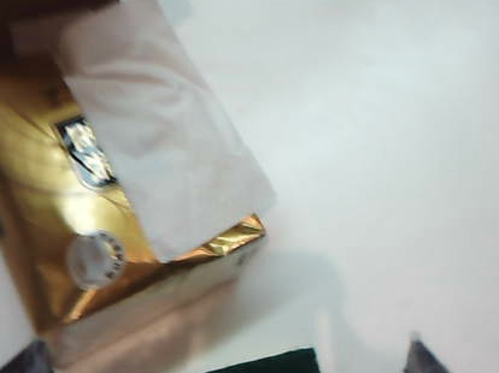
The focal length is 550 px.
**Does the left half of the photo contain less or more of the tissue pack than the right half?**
more

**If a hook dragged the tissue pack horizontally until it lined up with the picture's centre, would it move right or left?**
right

